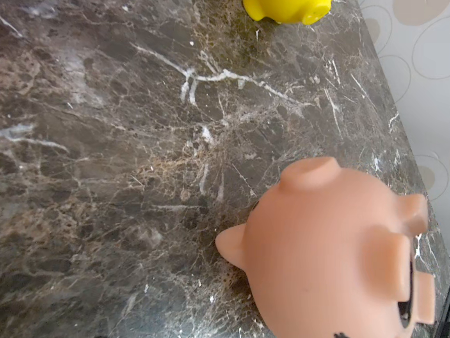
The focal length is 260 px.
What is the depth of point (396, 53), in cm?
57.4
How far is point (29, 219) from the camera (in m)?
0.126
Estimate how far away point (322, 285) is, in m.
0.125
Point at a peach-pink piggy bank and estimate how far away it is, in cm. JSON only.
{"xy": [322, 250], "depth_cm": 12.5}
